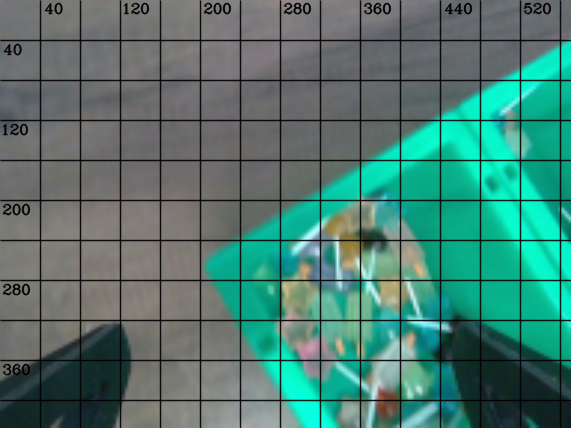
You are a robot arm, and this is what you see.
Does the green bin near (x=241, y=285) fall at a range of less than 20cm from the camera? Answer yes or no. yes
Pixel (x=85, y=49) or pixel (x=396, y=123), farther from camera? pixel (x=396, y=123)
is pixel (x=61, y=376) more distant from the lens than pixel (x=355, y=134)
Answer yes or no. no
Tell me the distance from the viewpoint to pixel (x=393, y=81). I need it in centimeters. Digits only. 23.2
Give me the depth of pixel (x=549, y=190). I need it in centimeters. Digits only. 23.8
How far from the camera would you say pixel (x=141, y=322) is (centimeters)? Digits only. 18.2
